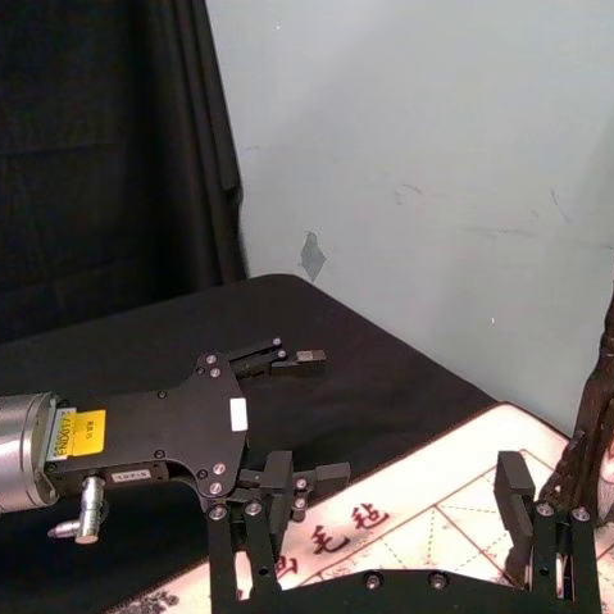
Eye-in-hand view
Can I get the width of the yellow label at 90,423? Side to side, the width of the yellow label at 90,423 is about 1.6 centimeters.
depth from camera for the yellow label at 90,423 From where the picture was taken, the yellow label at 90,423 is about 26.2 centimeters away.
